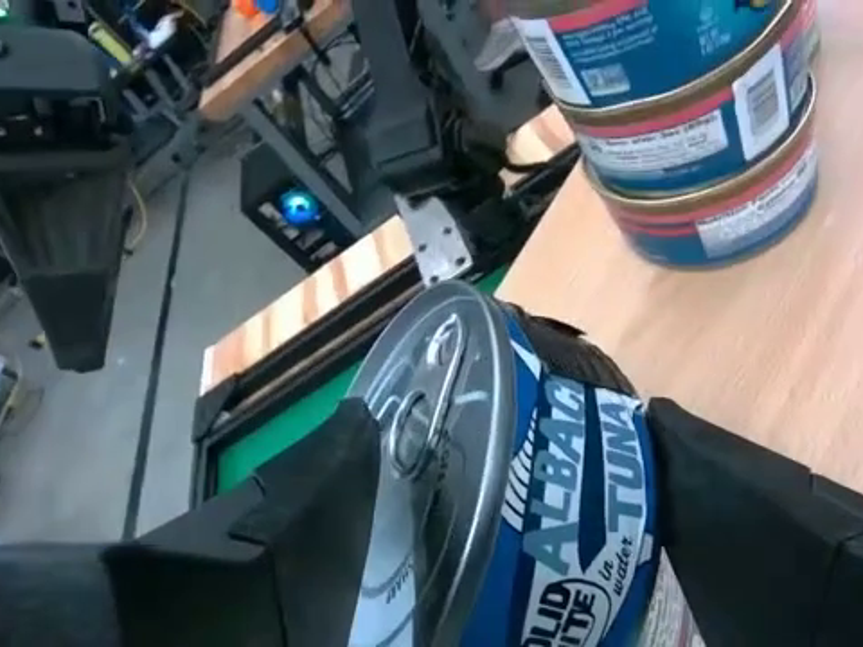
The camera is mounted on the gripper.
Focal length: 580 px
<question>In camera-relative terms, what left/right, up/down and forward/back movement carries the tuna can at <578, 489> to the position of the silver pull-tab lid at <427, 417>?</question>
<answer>left: 2.3 cm, up: 0.8 cm, forward: 1.6 cm</answer>
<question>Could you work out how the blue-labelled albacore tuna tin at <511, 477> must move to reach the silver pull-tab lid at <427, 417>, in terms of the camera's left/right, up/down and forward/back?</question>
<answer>left: 1.3 cm, up: 0.5 cm, forward: 2.0 cm</answer>
